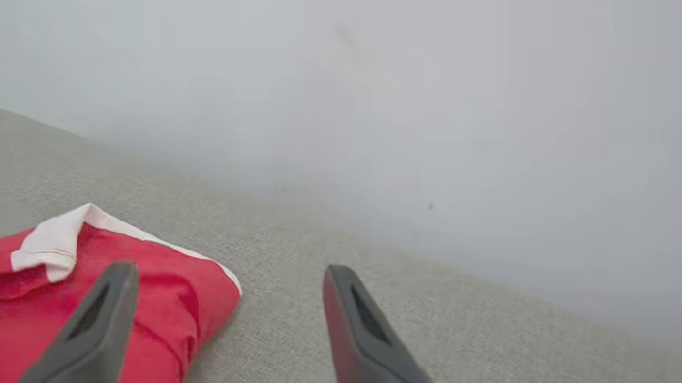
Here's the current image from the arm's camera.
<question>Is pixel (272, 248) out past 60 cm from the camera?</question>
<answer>No.</answer>
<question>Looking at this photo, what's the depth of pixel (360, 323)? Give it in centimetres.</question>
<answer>Pixel (360, 323) sits about 9.2 cm away.</answer>
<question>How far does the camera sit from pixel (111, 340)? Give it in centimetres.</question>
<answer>The camera is 7.7 cm from pixel (111, 340).</answer>
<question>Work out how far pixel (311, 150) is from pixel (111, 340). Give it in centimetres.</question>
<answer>That's roughly 55.8 cm.</answer>
